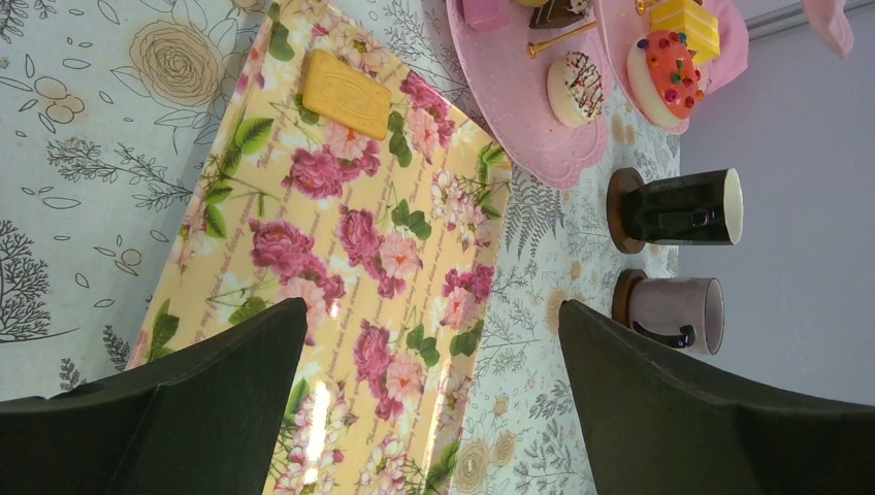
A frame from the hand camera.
> In this image, should the gripper shift left or right to widen the gap between itself and the black mug?
left
> Would a 100 millimeters forward shift leave the gripper's fingertips beyond the black mug?
no
> Straight-line from the fingertips, is the floral tray located at x=345, y=221 further than 61 millimeters away?
yes
